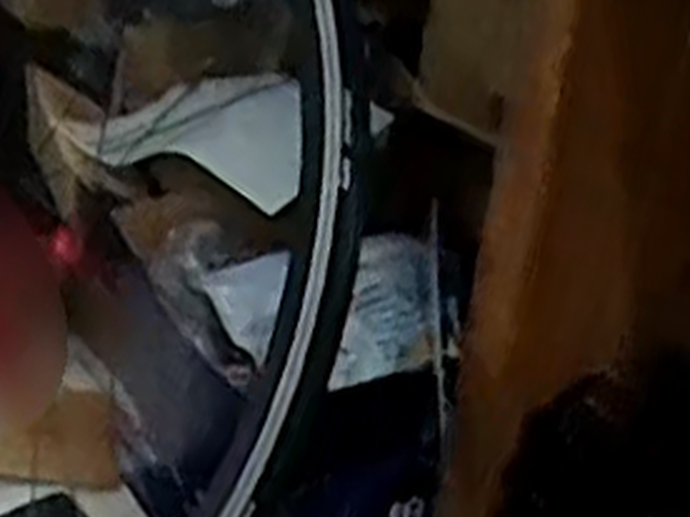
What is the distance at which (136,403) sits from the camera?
1.00 m

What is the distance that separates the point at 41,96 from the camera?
104.5 cm

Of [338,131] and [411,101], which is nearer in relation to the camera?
[338,131]

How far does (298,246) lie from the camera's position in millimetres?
806

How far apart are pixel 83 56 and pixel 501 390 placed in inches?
19.34

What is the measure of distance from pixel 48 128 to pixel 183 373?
209mm

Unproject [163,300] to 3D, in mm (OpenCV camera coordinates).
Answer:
(-116, 27, 910)

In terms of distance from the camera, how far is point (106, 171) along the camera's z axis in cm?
98.1

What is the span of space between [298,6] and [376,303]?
0.623 feet

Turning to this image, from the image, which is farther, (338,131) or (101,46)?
(101,46)

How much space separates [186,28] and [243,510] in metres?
0.47

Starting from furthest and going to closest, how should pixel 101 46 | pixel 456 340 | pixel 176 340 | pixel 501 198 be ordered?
pixel 101 46 > pixel 176 340 > pixel 456 340 > pixel 501 198

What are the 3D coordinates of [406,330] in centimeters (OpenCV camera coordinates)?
(3.8, 4.5, 88.5)

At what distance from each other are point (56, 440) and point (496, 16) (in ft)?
1.78

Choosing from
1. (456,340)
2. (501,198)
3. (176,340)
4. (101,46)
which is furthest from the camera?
(101,46)

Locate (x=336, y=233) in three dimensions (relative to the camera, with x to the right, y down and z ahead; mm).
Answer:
(-5, -13, 751)

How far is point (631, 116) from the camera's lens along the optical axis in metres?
0.86

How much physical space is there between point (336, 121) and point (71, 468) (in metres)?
0.53

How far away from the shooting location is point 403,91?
1011 mm

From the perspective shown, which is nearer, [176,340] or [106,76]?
[176,340]

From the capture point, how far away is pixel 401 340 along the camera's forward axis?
34.75 inches

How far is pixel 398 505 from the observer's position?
881mm

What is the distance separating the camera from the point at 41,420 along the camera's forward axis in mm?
1190
